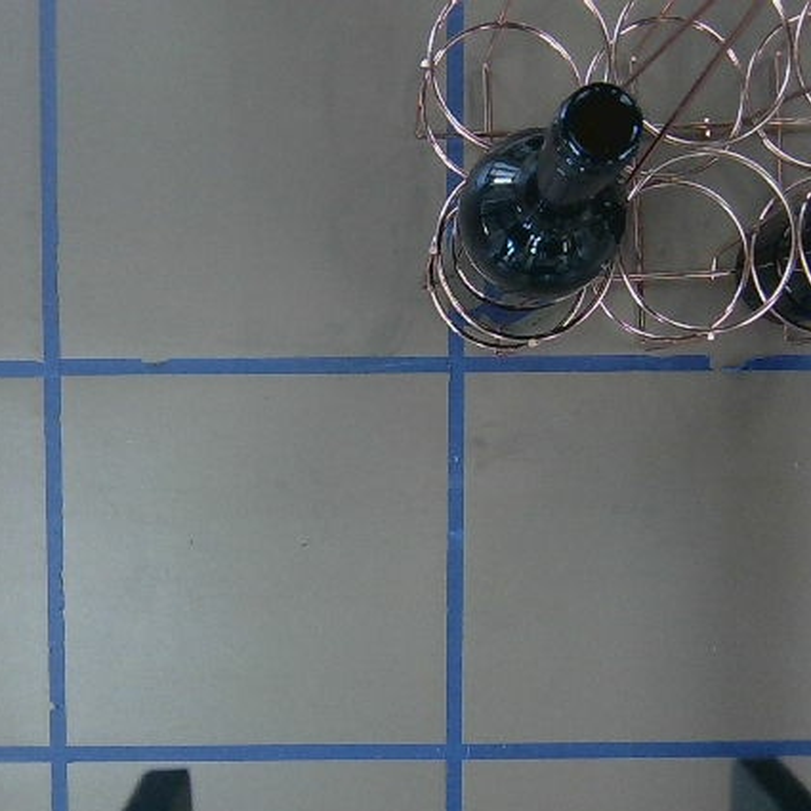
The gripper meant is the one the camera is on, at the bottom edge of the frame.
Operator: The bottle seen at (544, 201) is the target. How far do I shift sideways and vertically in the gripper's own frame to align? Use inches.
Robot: 1.9 in right, 5.5 in up
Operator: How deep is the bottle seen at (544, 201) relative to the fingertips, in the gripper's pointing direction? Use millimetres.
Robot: 193 mm
